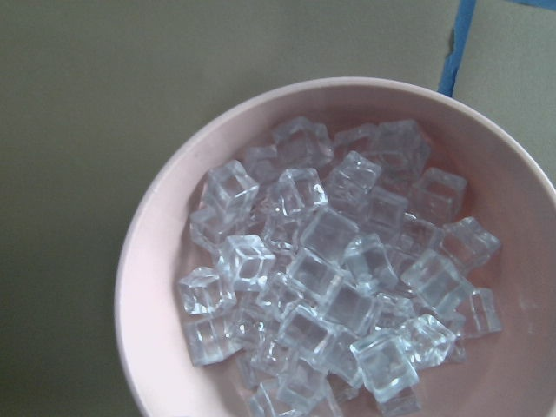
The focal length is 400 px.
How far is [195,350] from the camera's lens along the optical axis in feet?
0.727

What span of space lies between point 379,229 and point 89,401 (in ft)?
0.772

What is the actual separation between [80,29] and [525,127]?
29.9 centimetres

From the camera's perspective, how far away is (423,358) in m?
0.202

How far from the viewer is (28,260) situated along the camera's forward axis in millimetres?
278

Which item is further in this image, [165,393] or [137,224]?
[165,393]

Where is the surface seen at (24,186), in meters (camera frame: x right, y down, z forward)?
(-0.175, -0.014, 0.275)

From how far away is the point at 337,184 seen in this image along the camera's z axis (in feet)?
0.676

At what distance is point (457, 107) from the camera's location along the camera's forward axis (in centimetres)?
16.3

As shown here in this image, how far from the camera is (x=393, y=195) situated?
0.208 metres

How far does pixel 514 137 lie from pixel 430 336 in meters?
0.145

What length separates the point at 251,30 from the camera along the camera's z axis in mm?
262

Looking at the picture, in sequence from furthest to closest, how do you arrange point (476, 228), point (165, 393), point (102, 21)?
point (102, 21)
point (476, 228)
point (165, 393)

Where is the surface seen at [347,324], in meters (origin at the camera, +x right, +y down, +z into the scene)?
(0.036, 0.061, 0.209)

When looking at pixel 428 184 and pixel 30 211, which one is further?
pixel 30 211

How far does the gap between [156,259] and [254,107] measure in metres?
0.089

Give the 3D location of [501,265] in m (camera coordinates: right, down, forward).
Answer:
(0.117, 0.031, 0.211)

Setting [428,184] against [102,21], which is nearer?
[428,184]

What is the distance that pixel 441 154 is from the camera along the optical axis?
20.2 centimetres

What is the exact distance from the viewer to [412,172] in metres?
0.205

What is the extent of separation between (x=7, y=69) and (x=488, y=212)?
12.38 inches

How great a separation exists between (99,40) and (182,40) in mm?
56

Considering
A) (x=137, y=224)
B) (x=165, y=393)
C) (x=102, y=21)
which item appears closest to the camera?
(x=137, y=224)
